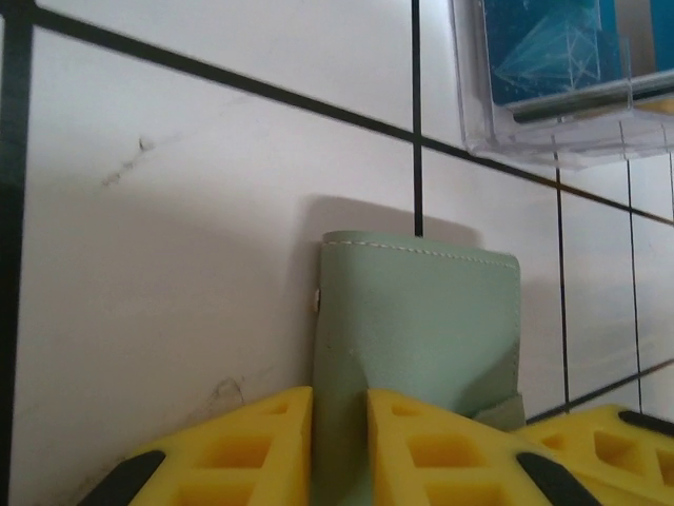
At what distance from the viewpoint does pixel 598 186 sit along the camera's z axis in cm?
22.3

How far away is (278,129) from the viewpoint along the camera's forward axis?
9.9 centimetres

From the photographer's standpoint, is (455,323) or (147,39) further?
(455,323)

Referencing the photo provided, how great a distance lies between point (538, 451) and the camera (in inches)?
2.52

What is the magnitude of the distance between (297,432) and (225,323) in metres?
0.03

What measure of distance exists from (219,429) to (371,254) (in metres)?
0.05

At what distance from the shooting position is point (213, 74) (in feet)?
0.29

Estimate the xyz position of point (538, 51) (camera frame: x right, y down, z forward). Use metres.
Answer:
(0.068, -0.068, 0.137)

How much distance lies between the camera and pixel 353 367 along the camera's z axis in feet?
0.30

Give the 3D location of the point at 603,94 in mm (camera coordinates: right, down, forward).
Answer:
(84, -51, 129)

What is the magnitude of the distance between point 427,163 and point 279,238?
61 mm

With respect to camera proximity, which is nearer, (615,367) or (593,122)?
(593,122)

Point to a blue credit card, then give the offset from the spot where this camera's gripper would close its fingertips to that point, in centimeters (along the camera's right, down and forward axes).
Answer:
[548, 47], offset (6.9, -10.2, 4.2)

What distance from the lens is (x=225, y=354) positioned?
0.09 metres

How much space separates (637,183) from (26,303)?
32.1 cm

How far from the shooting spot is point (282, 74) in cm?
10.0

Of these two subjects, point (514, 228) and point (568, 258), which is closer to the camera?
point (514, 228)

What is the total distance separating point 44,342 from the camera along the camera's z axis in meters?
0.07
